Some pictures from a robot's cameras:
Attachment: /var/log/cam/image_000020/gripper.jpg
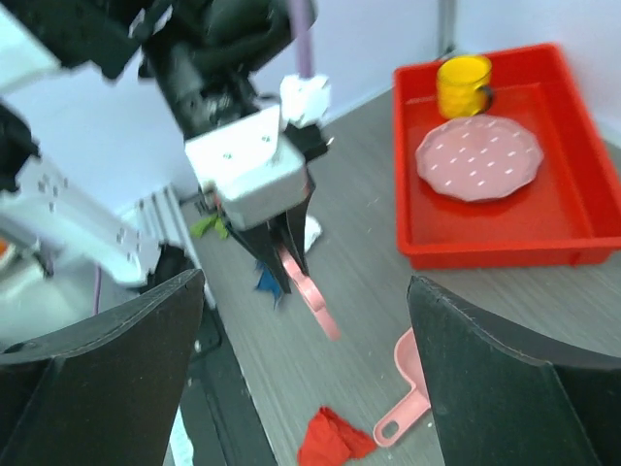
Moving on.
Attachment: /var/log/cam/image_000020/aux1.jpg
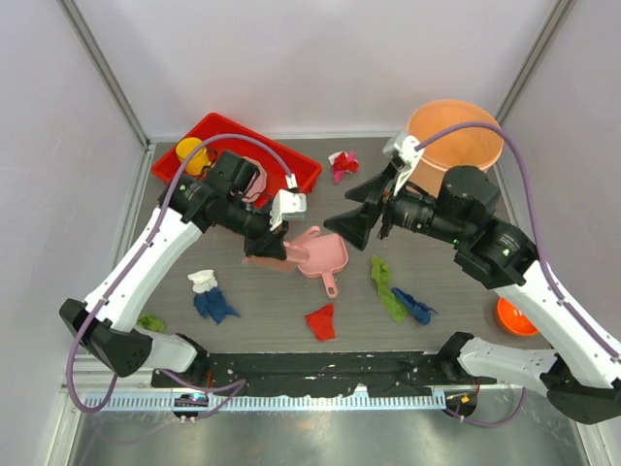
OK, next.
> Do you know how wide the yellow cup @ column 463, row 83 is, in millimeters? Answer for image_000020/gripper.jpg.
88 millimetres
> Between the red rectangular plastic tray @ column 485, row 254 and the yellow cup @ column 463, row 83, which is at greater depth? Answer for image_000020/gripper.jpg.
The yellow cup
